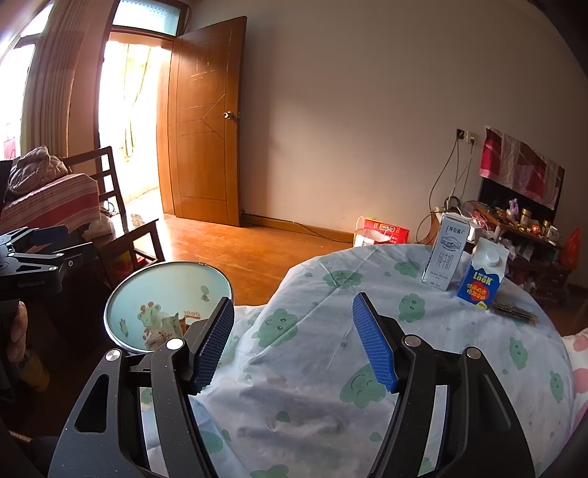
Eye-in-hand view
Say the depth of the white milk carton at pixel (447, 257). Answer in a sentence.
From where the picture was taken, the white milk carton at pixel (447, 257) is about 32.9cm away.
Say which is nearer to the lens: the bare tablecloth at pixel (312, 349) or the blue carton at pixel (481, 274). Answer in a sentence.
In the comparison between the bare tablecloth at pixel (312, 349) and the blue carton at pixel (481, 274), the closer to the camera is the bare tablecloth.
Estimate the distance from the camera to the bowl at pixel (147, 291). Answer in a sentence.
In this image, the depth of the bowl at pixel (147, 291) is roughly 37.6cm.
Could you figure out which of the spot at pixel (224, 414) and the spot at pixel (317, 166) is farther away? Answer in a sentence.
Seen from the camera, of the spot at pixel (224, 414) and the spot at pixel (317, 166) the further one is the spot at pixel (317, 166).
Need depth of the spot at pixel (185, 184) from the camera. Answer in a sentence.
From the lens, the spot at pixel (185, 184) is about 199.0cm away.
How far is the spot at pixel (224, 414) to the blue carton at pixel (481, 274)? Answer in a sentence.
distance from the spot at pixel (224, 414) to the blue carton at pixel (481, 274) is roughly 42.7cm
From this vantage point, how far off is the spot at pixel (411, 136)? Answer in a sentence.
The distance from the camera to the spot at pixel (411, 136) is 133.9cm.
